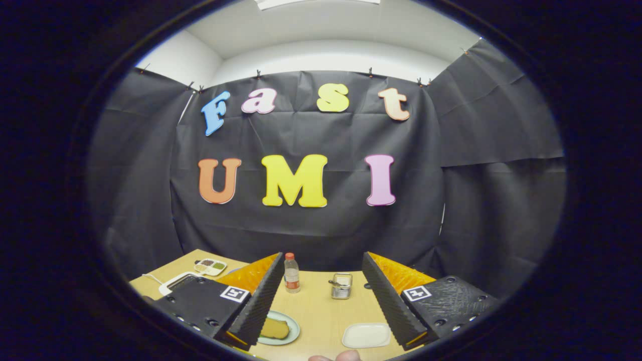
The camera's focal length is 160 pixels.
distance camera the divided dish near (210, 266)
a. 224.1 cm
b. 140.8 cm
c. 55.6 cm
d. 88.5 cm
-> c
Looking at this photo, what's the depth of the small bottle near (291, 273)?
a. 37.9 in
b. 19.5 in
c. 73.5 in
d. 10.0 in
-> b
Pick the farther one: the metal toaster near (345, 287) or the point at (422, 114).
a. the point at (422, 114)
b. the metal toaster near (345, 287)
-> a
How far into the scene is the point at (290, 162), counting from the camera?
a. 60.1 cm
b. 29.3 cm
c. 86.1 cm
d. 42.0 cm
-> c
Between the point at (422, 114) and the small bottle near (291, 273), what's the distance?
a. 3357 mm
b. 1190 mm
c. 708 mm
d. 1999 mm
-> b
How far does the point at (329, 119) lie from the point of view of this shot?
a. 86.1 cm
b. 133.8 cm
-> a
